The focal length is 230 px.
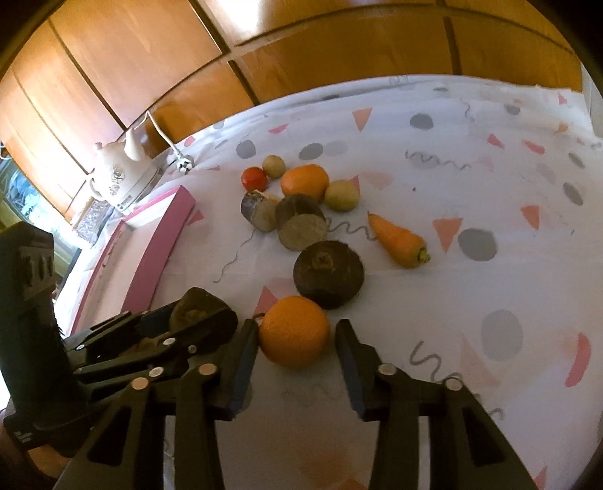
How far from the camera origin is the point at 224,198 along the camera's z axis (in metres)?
0.254

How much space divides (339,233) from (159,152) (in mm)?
581

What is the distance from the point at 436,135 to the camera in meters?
0.185

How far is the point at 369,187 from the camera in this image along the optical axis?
18.4cm

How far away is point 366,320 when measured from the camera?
0.410 feet

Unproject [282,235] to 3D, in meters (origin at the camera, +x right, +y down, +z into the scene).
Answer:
(-0.009, -0.019, 0.156)

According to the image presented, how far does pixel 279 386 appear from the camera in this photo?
11.9 cm

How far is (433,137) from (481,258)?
0.151m

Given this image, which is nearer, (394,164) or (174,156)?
(394,164)

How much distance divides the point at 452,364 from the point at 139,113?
0.696 meters

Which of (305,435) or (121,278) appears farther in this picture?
(121,278)

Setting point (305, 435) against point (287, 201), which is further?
point (287, 201)

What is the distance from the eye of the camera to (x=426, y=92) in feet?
0.768

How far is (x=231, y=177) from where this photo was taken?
276 millimetres

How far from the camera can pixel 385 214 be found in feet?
0.532

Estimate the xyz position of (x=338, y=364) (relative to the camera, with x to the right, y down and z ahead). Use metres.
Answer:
(0.023, 0.055, 0.117)

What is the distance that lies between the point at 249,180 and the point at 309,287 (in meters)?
0.147

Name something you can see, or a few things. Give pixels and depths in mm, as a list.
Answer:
- carrot [399, 240]: 128 mm
